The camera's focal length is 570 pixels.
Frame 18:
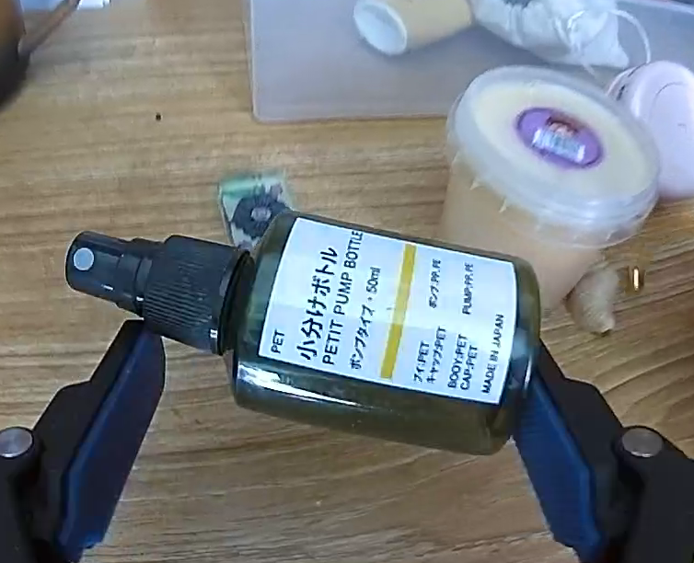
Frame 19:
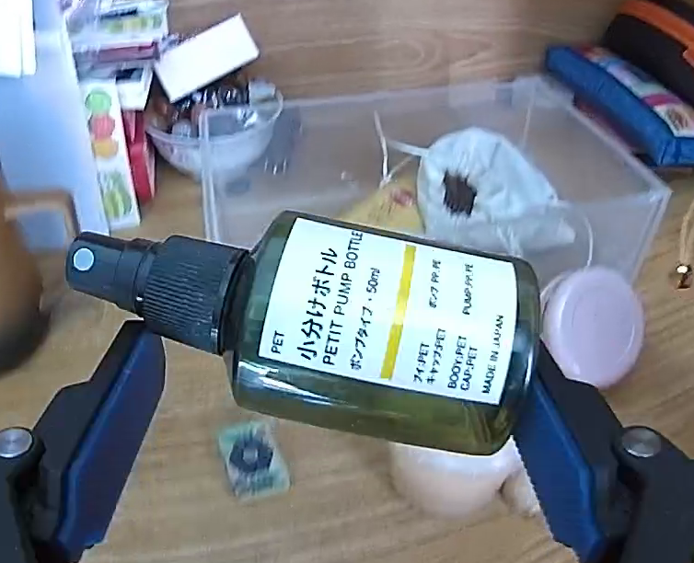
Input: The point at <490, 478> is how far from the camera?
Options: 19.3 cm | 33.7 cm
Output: 19.3 cm
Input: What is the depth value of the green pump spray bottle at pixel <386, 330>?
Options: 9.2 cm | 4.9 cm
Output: 9.2 cm
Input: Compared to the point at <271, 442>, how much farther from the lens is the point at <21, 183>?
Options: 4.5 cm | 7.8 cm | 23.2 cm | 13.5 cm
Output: 7.8 cm
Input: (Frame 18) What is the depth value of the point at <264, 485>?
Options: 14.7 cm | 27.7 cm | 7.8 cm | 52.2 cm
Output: 14.7 cm
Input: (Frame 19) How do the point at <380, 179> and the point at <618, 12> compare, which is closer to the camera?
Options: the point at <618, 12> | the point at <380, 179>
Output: the point at <380, 179>
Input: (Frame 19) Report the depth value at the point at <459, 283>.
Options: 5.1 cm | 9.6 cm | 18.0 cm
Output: 9.6 cm
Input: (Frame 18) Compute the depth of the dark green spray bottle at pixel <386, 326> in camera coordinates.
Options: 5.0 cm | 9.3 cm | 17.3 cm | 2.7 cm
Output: 9.3 cm
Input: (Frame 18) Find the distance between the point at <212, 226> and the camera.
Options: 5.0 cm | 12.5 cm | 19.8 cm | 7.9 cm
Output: 19.8 cm
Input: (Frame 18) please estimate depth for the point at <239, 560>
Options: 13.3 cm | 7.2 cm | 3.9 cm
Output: 13.3 cm
